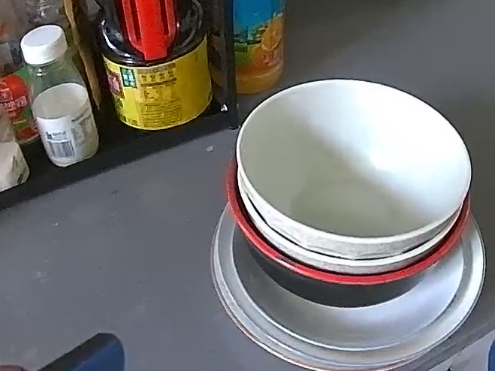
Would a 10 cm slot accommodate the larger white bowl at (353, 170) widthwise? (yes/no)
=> no
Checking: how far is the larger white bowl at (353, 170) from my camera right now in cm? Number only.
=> 43.1
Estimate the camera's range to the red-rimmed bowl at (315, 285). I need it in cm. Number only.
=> 34.4
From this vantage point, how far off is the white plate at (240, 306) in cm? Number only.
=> 39.5
